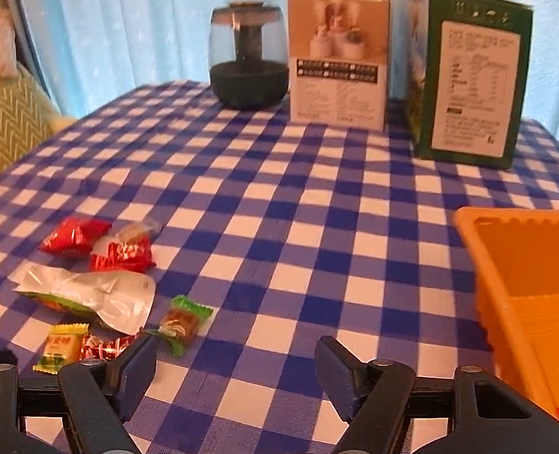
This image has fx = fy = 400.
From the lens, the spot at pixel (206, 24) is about 0.894 m away.
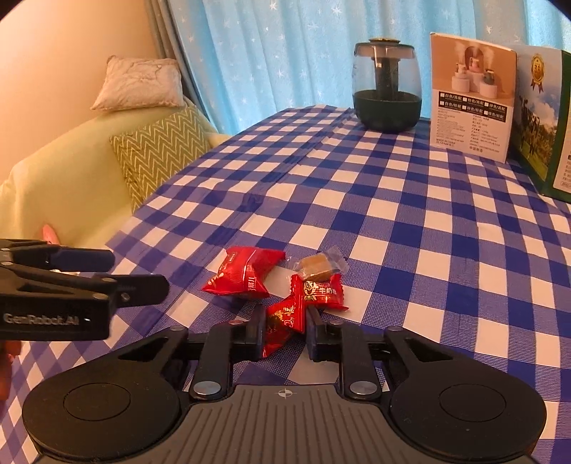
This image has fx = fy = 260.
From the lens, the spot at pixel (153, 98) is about 0.957 m away.
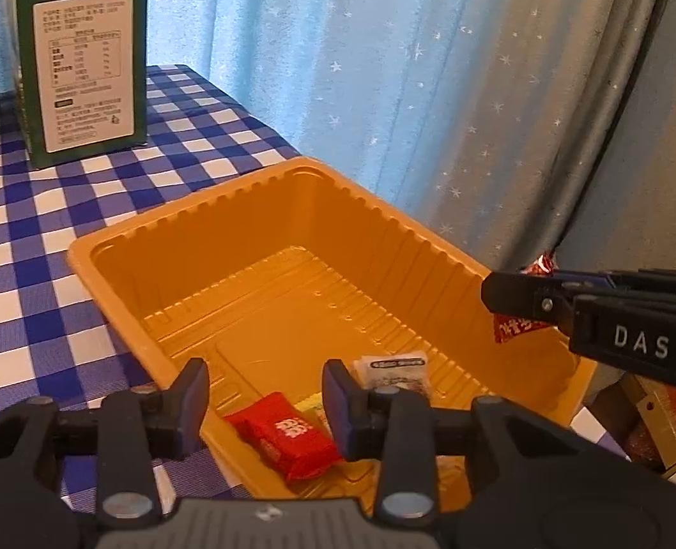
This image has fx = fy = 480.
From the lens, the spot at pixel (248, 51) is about 0.767 m away.
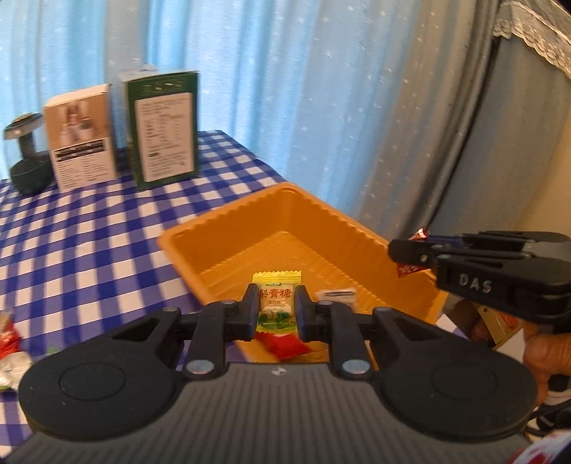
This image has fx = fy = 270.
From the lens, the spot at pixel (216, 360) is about 0.063 m away.
